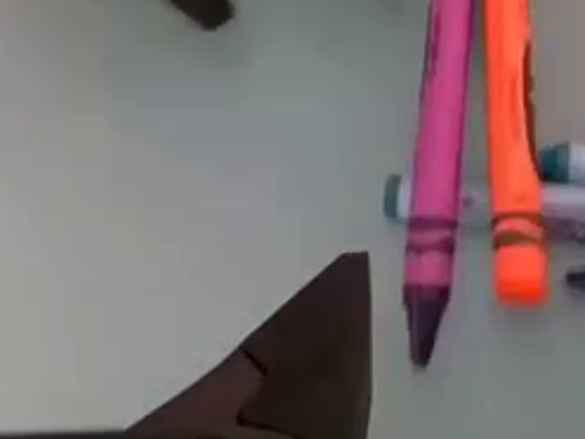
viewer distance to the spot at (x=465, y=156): 14.4cm
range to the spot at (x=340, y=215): 15.1cm
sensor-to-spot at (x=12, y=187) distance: 17.8cm
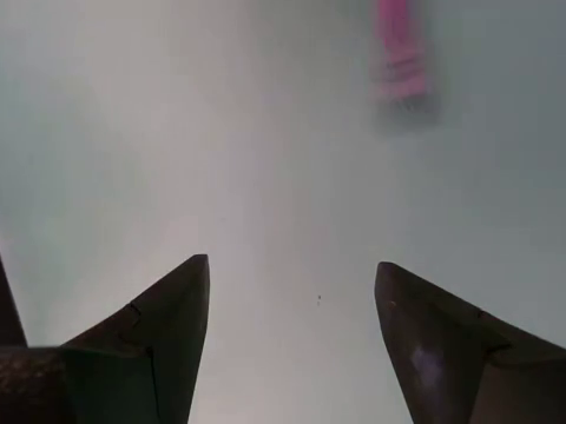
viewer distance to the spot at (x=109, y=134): 24.7cm
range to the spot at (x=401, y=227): 15.1cm
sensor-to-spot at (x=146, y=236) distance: 25.3cm
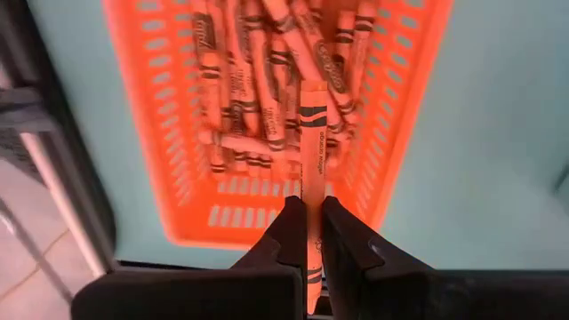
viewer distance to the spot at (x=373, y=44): 14.4cm
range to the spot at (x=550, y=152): 18.8cm
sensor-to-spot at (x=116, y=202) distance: 23.0cm
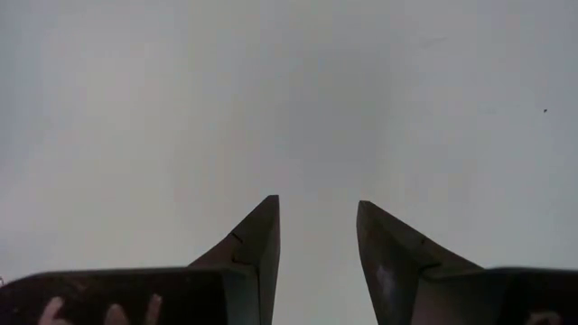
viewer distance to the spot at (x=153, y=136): 21.3cm
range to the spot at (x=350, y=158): 17.9cm
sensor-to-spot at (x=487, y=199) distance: 16.4cm
